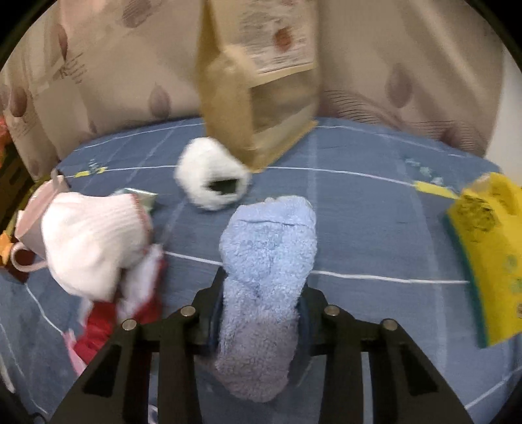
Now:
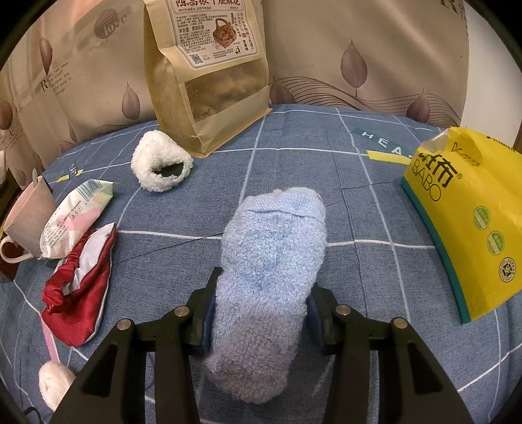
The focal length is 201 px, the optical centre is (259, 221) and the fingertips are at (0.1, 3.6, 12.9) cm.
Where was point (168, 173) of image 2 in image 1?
[223, 189]
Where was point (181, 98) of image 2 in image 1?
[241, 105]
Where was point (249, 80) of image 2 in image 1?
[303, 90]
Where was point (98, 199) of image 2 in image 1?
[137, 212]
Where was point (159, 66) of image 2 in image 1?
[212, 64]
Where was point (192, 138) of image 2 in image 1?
[246, 150]
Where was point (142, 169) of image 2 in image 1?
[196, 184]
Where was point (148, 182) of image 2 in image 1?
[203, 199]
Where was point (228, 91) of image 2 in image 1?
[285, 102]
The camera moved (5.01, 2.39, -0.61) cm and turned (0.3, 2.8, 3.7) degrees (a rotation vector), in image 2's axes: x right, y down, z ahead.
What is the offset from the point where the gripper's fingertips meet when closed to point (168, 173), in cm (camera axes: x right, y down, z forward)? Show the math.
Same point in image 1: (223, 189)
Lens distortion: too large to triangulate
Depth: about 18.6 cm
Right of the camera: about -9.3 cm
Down from the camera: about -4.8 cm
Offset = (right, down, depth) - fingertips = (-9.3, -4.8, 18.6) - (0.1, 3.6, 12.9) = (-9.4, -8.4, 5.7) cm
Between the fingers? no
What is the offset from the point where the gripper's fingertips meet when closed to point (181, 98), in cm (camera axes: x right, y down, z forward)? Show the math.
Same point in image 1: (241, 105)
Lens distortion: too large to triangulate
Depth: about 16.6 cm
Right of the camera: about -8.0 cm
Down from the camera: about -12.5 cm
Offset = (right, down, depth) - fingertips = (-8.0, -12.5, 16.6) - (0.1, 3.6, 12.9) = (-8.1, -16.1, 3.7) cm
Between the fingers? no
